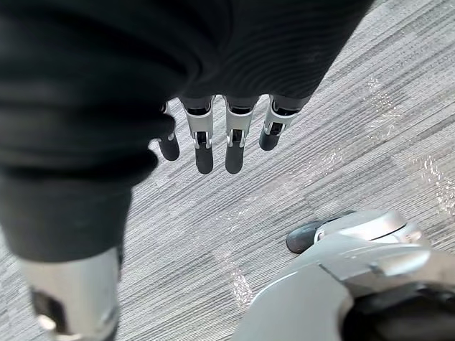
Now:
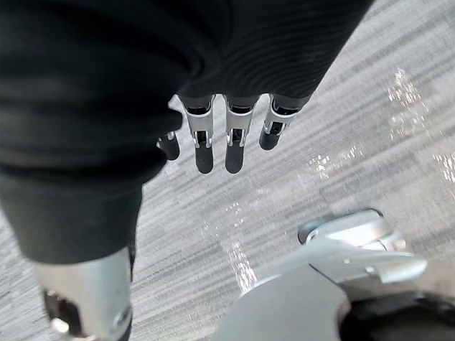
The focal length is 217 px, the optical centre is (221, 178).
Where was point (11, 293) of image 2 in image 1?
[8, 312]
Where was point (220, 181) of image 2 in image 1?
[210, 191]
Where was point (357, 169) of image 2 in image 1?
[338, 175]
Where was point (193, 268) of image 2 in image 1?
[186, 278]
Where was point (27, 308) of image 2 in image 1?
[24, 326]
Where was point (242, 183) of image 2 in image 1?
[231, 192]
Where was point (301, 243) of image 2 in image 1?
[289, 249]
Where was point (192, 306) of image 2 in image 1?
[187, 316]
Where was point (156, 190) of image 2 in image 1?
[148, 202]
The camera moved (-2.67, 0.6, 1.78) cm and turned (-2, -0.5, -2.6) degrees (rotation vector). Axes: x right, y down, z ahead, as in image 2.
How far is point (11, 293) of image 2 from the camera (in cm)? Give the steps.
Match in image 1: (8, 312)
Lens distortion: too large to triangulate
Depth ≈ 100.1 cm
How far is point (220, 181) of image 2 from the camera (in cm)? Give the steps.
Match in image 1: (210, 191)
Lens distortion: small
Without the rotation = (210, 191) rotated by (2, 0.5, 2.6) degrees = (212, 183)
Disparity in x = 212 - 220 = -8 px, too small to triangulate
Depth ≈ 61.3 cm
